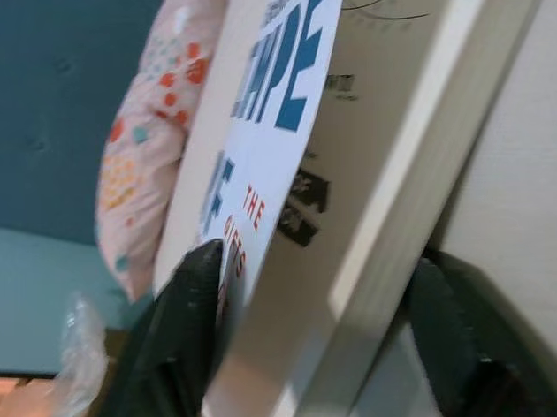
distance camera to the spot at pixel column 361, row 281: 8.7 cm
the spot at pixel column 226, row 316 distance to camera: 9.4 cm
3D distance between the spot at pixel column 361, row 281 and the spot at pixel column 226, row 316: 3.6 cm
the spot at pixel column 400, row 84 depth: 9.5 cm
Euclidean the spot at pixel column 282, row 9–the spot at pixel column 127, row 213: 60.6 cm
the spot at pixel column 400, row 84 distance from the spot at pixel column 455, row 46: 1.6 cm
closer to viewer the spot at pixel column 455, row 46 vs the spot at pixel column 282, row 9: The spot at pixel column 455, row 46
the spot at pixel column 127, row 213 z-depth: 67.4 cm
